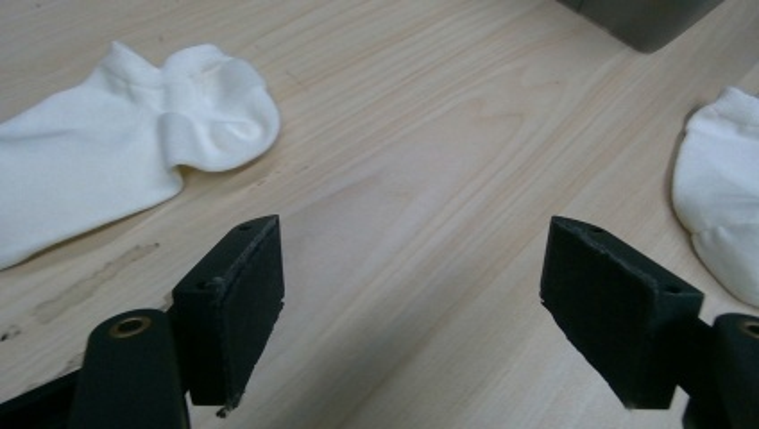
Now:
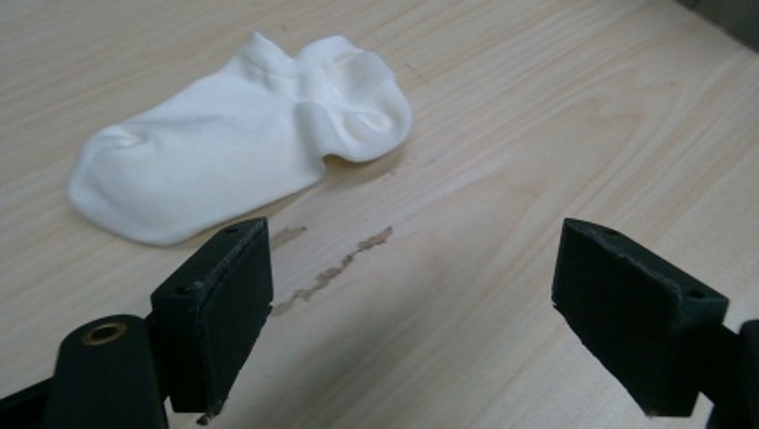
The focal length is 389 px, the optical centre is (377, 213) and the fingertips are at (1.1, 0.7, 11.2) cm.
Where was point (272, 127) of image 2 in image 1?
[131, 140]
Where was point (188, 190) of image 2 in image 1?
[14, 210]
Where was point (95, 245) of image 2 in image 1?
out of view
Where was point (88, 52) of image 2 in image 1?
out of view
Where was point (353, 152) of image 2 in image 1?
[211, 162]
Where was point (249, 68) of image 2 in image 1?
[112, 81]
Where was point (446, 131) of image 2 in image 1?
[322, 136]
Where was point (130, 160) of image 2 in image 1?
out of view
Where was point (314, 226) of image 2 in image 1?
[168, 241]
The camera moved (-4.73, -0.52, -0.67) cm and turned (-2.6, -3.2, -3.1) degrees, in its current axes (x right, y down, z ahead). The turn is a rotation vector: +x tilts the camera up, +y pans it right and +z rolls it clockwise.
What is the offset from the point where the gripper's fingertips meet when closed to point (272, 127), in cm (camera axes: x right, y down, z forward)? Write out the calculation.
Same point in image 1: (131, 140)
Lens distortion: small
Without the rotation = (131, 140) rotated by (2.6, 3.2, 3.1) degrees = (163, 112)
Parallax in x = 163 - 272 = -109 px
Pixels from centre = 163 - 377 = -214 px
Depth = (focal length * move right - pixels from centre * move ahead) / parallax = (389 * (-4.73) - (-214) * (-0.67)) / (-109) = (-1839.97 - 143.38) / (-109) = -1983.35 / (-109) = 18.2 cm
Right of the camera = (x - centre x) * depth / focal length = (272 - 377) * 18.2 / 389 = -4.9 cm
Down from the camera = (y - centre y) * depth / focal length = (127 - 213) * 18.2 / 389 = -4.0 cm
Offset = (right, down, depth) - fingertips = (-4.9, -4.0, 18.2) - (1.1, 0.7, 11.2) = (-6.0, -4.7, 7.0) cm
Between the fingers? no
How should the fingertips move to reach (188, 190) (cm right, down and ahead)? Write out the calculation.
Same point in image 1: (14, 210)
Lens distortion: small
Without the rotation = (14, 210) rotated by (2.6, 3.2, 3.1) degrees = (53, 175)
Parallax in x = 53 - 188 = -135 px
Pixels from centre = 53 - 377 = -324 px
Depth = (focal length * move right - pixels from centre * move ahead) / parallax = (389 * (-4.73) - (-324) * (-0.67)) / (-135) = (-1839.97 - 217.08) / (-135) = -2057.05 / (-135) = 15.2 cm
Right of the camera = (x - centre x) * depth / focal length = (188 - 377) * 15.2 / 389 = -7.4 cm
Down from the camera = (y - centre y) * depth / focal length = (190 - 213) * 15.2 / 389 = -0.9 cm
Offset = (right, down, depth) - fingertips = (-7.4, -0.9, 15.2) - (1.1, 0.7, 11.2) = (-8.5, -1.6, 4.0) cm
Between the fingers? no
